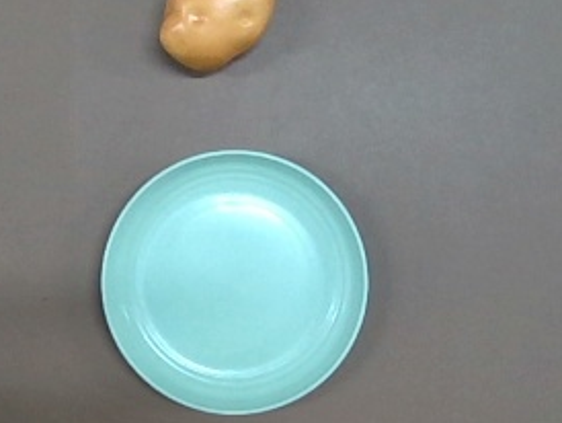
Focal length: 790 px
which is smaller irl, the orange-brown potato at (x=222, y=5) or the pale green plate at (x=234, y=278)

orange-brown potato

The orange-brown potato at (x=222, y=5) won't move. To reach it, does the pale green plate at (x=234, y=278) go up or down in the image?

up

